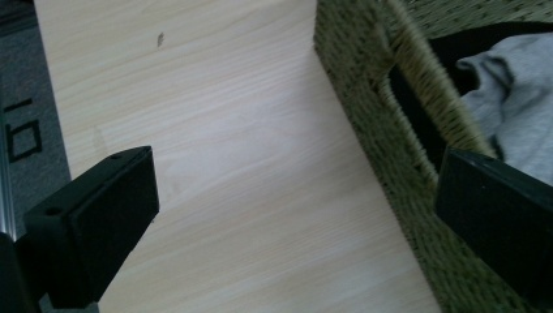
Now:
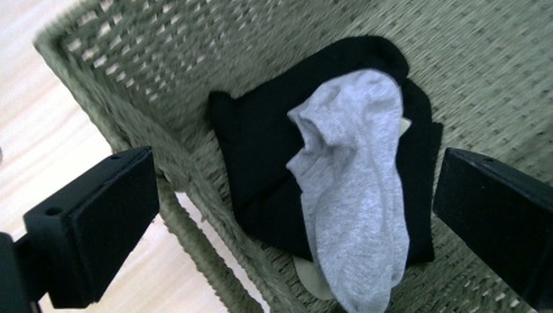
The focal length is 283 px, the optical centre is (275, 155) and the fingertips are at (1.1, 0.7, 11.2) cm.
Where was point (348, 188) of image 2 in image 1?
[541, 117]
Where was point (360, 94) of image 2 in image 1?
out of view
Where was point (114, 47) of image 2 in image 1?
out of view
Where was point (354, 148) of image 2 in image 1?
[547, 88]
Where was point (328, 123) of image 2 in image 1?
[521, 62]
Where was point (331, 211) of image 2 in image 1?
[521, 134]
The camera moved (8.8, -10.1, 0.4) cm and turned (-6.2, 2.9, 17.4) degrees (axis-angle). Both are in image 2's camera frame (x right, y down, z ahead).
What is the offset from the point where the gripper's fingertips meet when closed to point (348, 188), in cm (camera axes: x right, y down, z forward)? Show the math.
Match in image 1: (541, 117)
Lens distortion: small
Without the rotation = (541, 117) rotated by (6.2, -2.9, -17.4) degrees = (497, 12)
Parallax in y = 12 - 188 = -176 px
Pixels from centre = 12 - 155 = -143 px
Depth = (focal length * move down - pixels from centre * move ahead) / parallax = (283 * (-10.1) - (-143) * 0.4) / (-176) = (-2858.3 - (-57.2)) / (-176) = -2801.1 / (-176) = 15.9 cm
Right of the camera = (x - centre x) * depth / focal length = (348 - 275) * 15.9 / 283 = 4.1 cm
Down from the camera = (y - centre y) * depth / focal length = (188 - 155) * 15.9 / 283 = 1.9 cm
From the fingertips = (right, down, depth) - fingertips = (4.1, 1.9, 15.9) - (1.1, 0.7, 11.2) = (3.0, 1.2, 4.7) cm
If I closed now, would that point be between the fingertips? no
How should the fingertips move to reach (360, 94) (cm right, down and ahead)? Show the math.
Match in image 1: out of view, so can't triangulate
Estimated depth ≈ 17.2 cm
Right of the camera = (x - centre x) * depth / focal length = (360 - 275) * 17.2 / 283 = 5.2 cm
Down from the camera = (y - centre y) * depth / focal length = (94 - 155) * 17.2 / 283 = -3.7 cm
From the fingertips = (right, down, depth) - fingertips = (5.2, -3.7, 17.2) - (1.1, 0.7, 11.2) = (4.1, -4.4, 6.0) cm
If I closed now, would that point be between the fingertips? no
